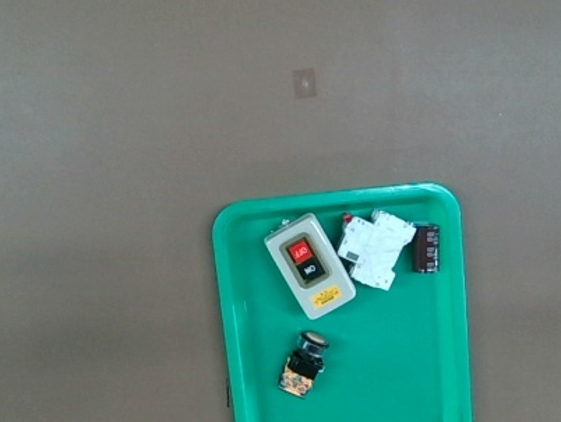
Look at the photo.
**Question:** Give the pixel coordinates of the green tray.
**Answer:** (399,417)

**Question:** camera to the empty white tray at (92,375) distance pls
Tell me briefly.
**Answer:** This photo doesn't show any empty white tray.

